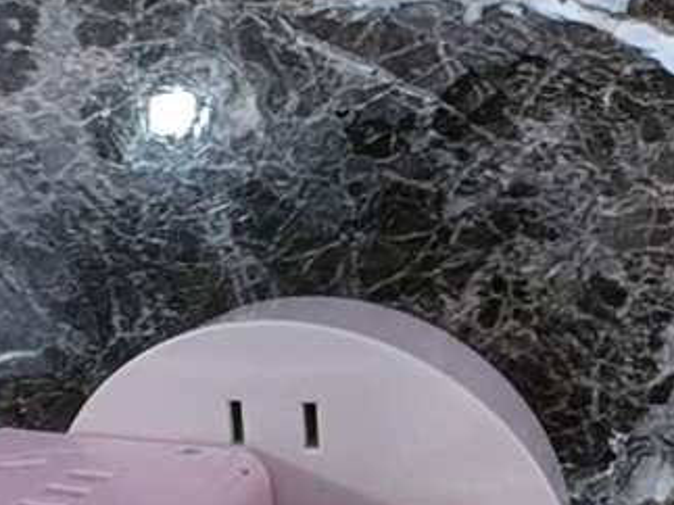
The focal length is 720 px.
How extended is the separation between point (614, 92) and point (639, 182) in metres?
0.018

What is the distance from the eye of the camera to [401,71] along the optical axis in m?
0.133

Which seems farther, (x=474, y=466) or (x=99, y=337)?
(x=99, y=337)

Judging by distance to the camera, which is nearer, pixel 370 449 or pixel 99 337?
pixel 370 449

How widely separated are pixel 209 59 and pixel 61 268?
0.183ft

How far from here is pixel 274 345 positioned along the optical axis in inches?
4.42

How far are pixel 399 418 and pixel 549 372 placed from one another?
0.037m

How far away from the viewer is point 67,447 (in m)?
0.116

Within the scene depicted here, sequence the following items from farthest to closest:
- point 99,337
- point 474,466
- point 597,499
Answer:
1. point 99,337
2. point 597,499
3. point 474,466

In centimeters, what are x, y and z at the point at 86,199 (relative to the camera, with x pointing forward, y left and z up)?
(15.0, 5.5, 1.2)

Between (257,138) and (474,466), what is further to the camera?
(257,138)

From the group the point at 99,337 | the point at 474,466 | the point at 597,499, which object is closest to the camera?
the point at 474,466

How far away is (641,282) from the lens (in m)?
0.125

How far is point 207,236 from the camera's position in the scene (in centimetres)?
14.4

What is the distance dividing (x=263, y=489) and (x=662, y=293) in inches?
3.16

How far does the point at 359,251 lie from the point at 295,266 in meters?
0.013

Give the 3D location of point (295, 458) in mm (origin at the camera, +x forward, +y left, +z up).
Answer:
(113, 7, -33)

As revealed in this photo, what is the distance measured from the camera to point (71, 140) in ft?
0.493

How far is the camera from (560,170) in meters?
0.127

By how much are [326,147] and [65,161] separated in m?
0.059

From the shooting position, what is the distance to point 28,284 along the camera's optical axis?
155mm

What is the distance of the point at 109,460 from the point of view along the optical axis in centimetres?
11.0

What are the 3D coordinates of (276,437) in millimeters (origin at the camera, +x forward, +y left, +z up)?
(113, 10, -30)
